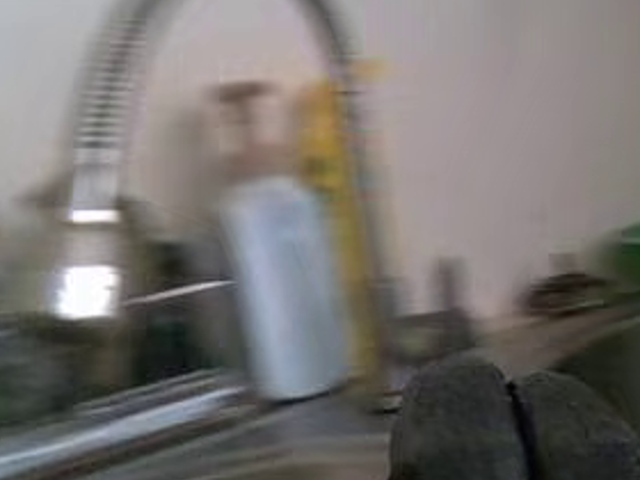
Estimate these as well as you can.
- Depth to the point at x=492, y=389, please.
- Approx. 8.4 cm
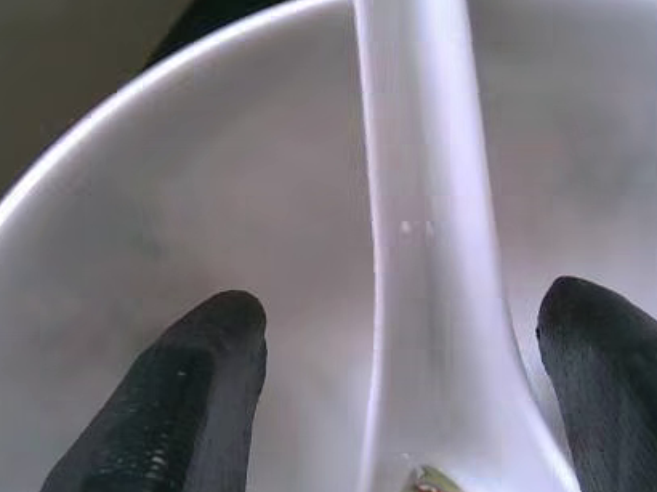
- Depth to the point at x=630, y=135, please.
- Approx. 11.0 cm
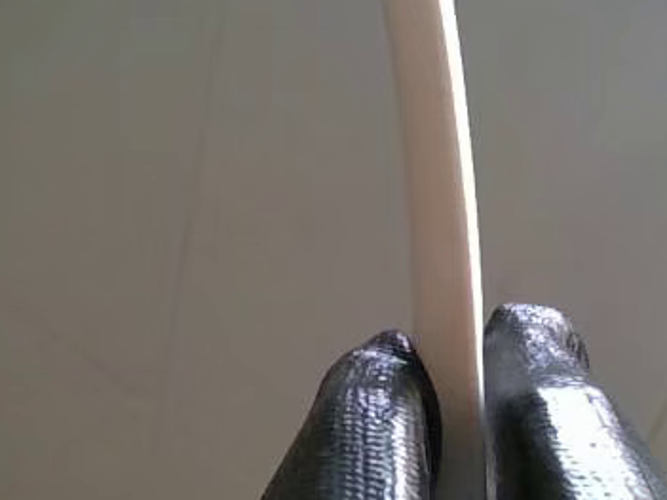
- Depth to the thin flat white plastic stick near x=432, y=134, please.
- Approx. 9.1 cm
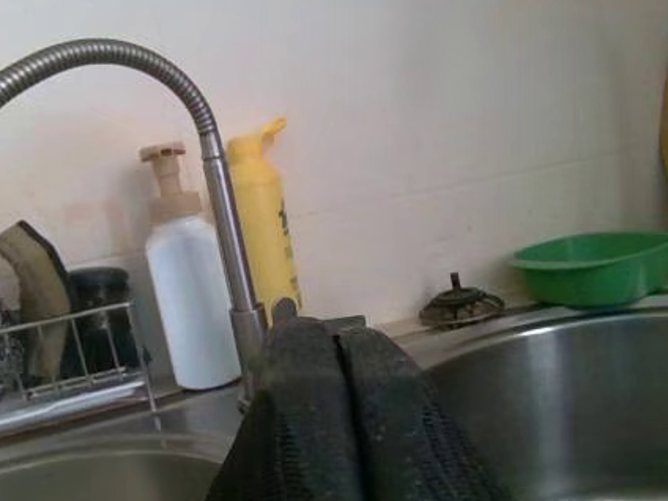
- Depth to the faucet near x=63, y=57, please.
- Approx. 33.6 cm
